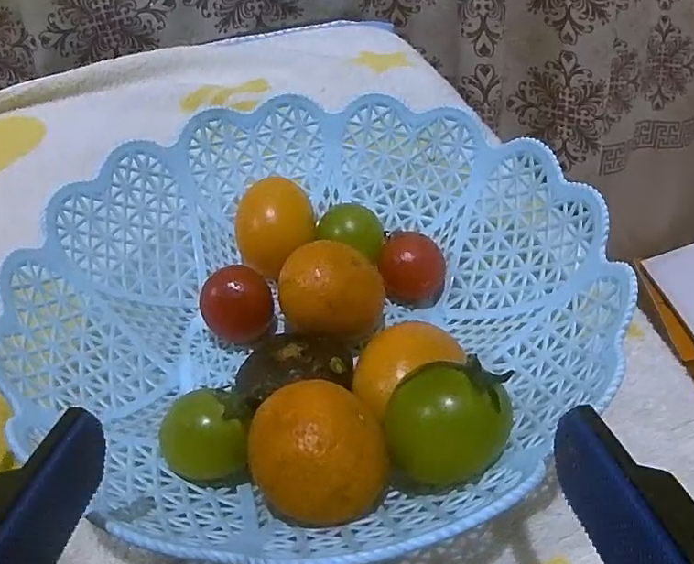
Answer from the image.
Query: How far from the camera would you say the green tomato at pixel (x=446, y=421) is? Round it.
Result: The depth is 5 inches.
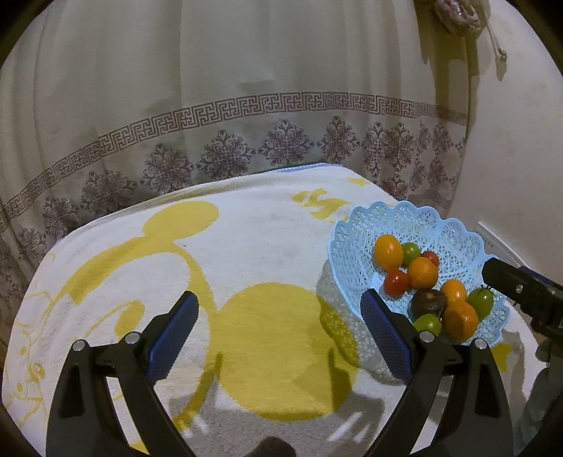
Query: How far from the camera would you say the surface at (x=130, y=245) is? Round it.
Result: The depth is 12 inches.
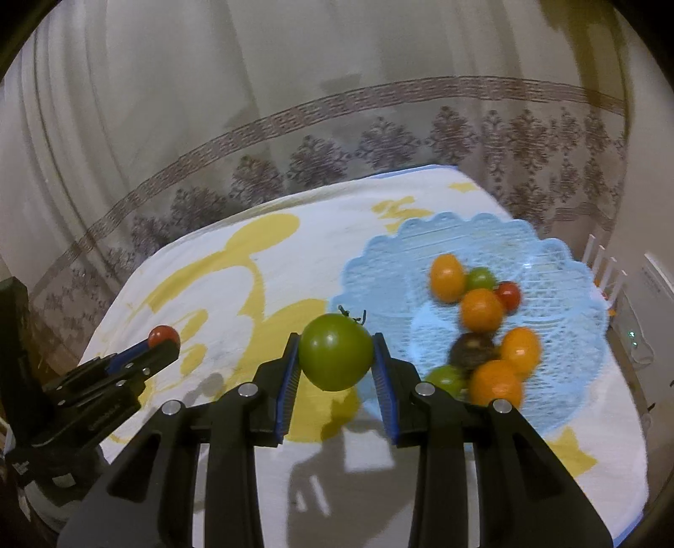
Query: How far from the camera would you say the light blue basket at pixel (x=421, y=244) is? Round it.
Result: The depth is 9 inches.
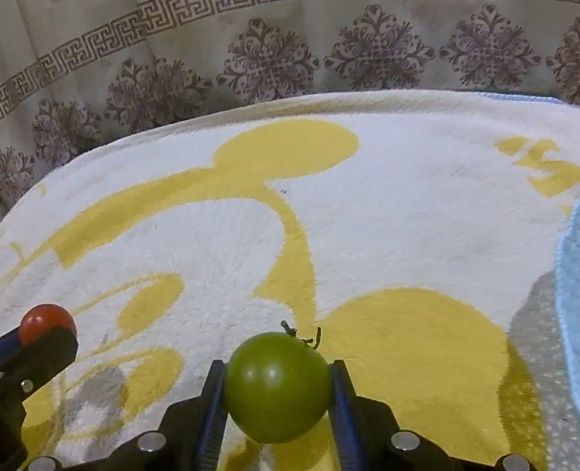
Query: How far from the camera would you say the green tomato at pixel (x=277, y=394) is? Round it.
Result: The depth is 4 inches.
